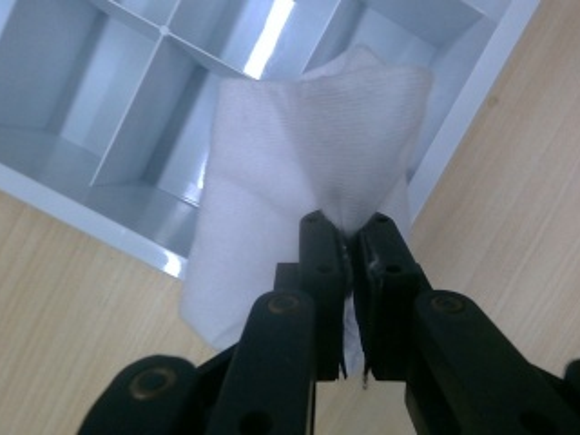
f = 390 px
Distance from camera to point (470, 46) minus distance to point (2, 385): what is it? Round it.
-3in
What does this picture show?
A black robotic gripper is holding a white cloth over the edge of a pale, divided tray on a light wood-grain surface.
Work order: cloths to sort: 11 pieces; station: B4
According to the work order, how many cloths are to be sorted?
11 pieces
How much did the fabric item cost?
Can't tell from the photo.
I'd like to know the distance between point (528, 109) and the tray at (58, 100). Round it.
11in
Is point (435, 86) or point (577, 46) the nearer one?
Point (435, 86)
